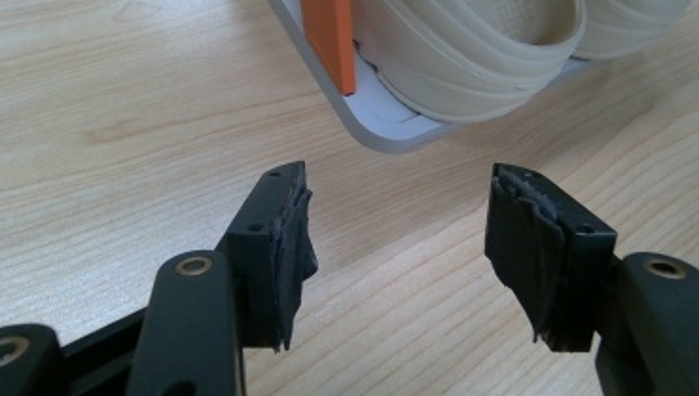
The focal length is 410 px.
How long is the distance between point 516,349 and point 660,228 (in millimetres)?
121

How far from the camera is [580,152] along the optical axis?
0.228 meters

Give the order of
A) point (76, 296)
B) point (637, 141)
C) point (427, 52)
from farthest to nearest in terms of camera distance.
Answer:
1. point (637, 141)
2. point (427, 52)
3. point (76, 296)

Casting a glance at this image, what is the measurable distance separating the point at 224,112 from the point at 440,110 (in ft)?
0.316

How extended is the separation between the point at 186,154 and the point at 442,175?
116 mm

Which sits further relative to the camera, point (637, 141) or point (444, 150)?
point (637, 141)

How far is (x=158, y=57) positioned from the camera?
0.183 m

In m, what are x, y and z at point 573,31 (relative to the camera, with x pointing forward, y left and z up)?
(0.168, -0.094, 0.070)

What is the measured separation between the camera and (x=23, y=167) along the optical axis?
152 mm

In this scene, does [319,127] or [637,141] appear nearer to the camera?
[319,127]

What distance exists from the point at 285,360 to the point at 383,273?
51mm

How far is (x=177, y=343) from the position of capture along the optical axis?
5.6 centimetres

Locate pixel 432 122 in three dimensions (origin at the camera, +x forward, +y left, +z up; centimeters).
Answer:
(19.3, -4.0, 3.6)

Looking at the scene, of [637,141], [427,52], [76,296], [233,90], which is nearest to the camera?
[76,296]

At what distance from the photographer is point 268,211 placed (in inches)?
3.29

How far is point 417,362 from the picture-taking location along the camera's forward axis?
16.1 centimetres

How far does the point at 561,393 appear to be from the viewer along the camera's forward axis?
0.561ft

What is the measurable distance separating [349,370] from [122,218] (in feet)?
0.333

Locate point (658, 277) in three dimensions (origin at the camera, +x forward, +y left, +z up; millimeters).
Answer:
(65, -50, -13)

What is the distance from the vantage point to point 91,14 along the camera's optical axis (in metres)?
0.183

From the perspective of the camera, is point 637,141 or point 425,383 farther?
point 637,141

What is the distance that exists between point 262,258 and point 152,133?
0.393 feet

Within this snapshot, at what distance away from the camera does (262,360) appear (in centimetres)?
14.8
